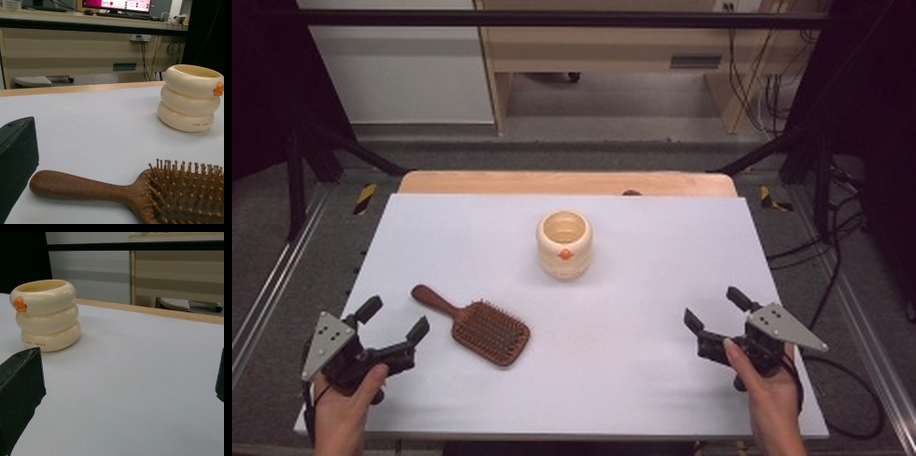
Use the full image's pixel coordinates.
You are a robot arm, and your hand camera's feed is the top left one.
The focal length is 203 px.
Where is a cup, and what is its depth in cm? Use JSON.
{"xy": [191, 98], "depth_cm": 32.7}
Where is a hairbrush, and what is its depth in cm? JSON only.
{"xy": [155, 193], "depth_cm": 19.3}
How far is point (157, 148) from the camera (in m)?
0.30
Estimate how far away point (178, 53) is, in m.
1.79
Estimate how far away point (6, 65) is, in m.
1.32
